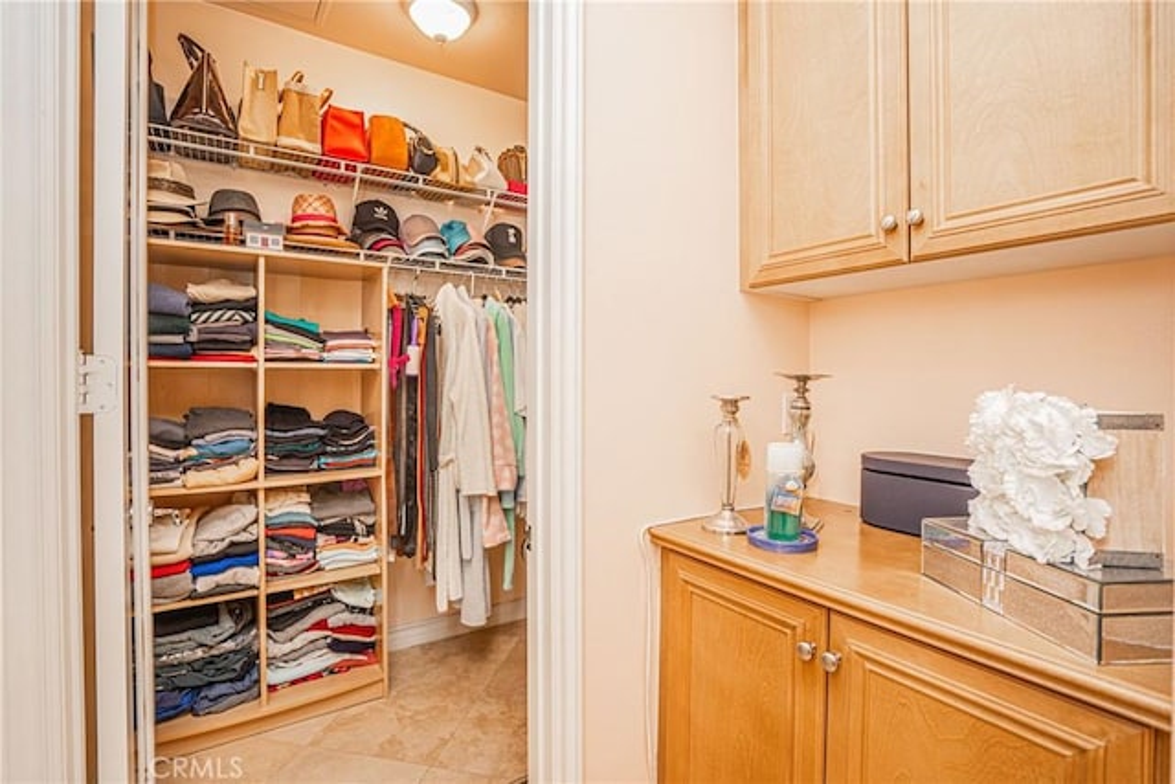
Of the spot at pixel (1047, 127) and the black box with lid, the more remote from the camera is the black box with lid.
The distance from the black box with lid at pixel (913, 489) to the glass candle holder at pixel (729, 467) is 11.8 inches.
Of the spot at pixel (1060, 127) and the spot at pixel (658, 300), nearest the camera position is the spot at pixel (1060, 127).
